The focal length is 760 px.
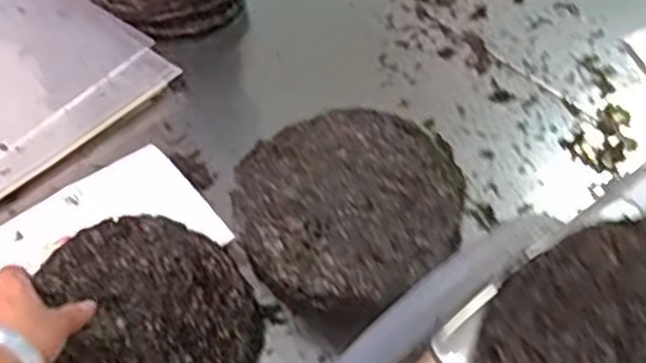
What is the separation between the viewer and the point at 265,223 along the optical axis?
0.689 metres

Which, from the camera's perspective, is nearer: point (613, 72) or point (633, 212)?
point (633, 212)

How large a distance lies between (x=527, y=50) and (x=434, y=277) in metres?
0.505

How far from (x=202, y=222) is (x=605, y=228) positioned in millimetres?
492

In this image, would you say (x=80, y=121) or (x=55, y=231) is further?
(x=80, y=121)

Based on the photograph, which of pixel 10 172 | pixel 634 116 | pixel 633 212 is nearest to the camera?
pixel 633 212

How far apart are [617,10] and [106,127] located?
71.9 cm

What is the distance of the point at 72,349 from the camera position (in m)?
0.668

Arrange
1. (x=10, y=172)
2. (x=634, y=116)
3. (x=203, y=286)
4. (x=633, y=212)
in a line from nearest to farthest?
1. (x=633, y=212)
2. (x=203, y=286)
3. (x=10, y=172)
4. (x=634, y=116)

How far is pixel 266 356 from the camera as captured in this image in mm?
756

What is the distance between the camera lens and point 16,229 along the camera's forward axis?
2.607 ft

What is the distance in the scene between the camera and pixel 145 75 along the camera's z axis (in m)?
0.966

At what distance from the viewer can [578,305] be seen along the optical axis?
456 millimetres

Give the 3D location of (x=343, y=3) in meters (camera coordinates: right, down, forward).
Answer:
(0.029, -0.254, 1.094)

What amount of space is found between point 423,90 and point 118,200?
0.409 meters

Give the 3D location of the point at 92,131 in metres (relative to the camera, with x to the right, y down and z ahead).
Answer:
(-0.273, -0.059, 0.912)

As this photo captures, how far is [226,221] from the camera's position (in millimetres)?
869

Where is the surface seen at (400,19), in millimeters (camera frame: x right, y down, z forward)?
(109, -229, 1075)

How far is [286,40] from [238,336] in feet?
1.519

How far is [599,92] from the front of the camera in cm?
98.6

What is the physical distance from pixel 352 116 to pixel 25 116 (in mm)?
404

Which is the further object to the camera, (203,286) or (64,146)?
(64,146)

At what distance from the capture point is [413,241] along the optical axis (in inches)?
26.93
